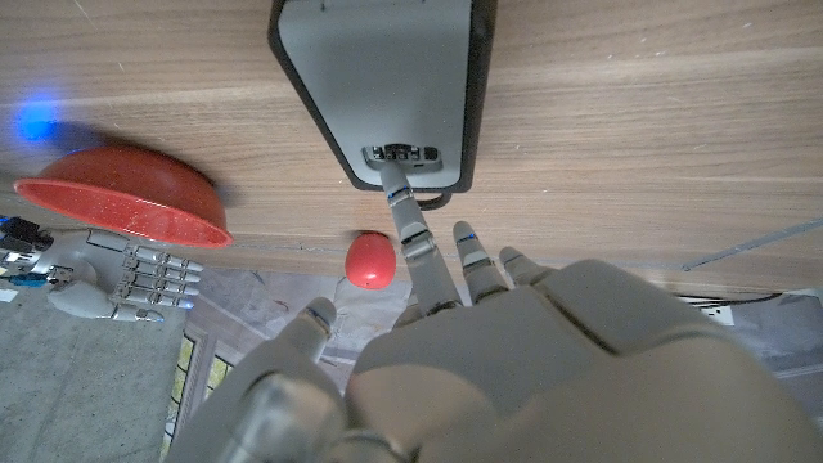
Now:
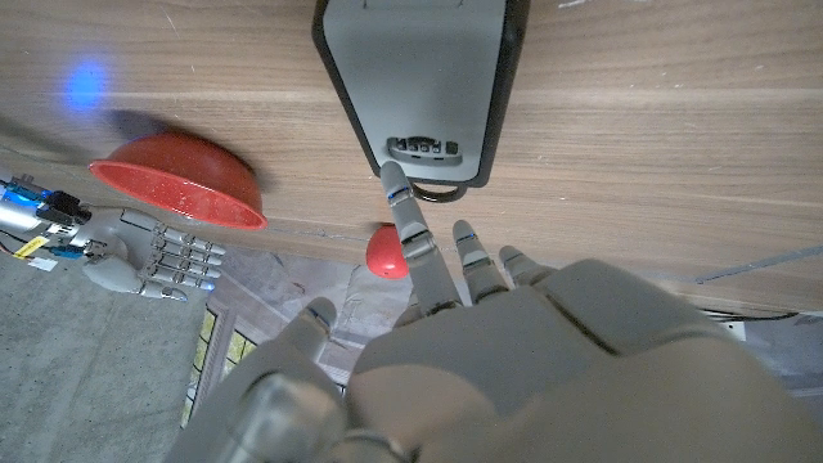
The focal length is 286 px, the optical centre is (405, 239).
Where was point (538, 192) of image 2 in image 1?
[518, 186]
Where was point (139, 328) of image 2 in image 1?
[109, 362]
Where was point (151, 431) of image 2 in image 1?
out of view
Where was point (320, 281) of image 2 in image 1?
[304, 296]
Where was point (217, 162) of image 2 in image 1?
[168, 175]
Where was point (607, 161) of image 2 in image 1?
[588, 146]
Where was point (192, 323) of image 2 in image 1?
[169, 352]
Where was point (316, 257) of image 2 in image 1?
[298, 272]
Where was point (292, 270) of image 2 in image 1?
[274, 287]
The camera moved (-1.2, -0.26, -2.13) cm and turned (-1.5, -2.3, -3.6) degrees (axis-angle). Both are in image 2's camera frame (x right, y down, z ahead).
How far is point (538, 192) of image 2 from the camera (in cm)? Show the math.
Match in image 1: (518, 186)
Lens distortion: small
With the camera's turn undone = (518, 186) rotated by (1.5, 2.3, 3.6) degrees = (536, 185)
Shift in y = 185 - 192 = -7 px, too small to triangulate
Depth by eye ~ 27.4 cm
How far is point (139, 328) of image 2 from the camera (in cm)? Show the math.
Match in image 1: (109, 362)
Lens distortion: small, but non-square pixels can throw off triangulation
Depth by eye ~ 85.6 cm
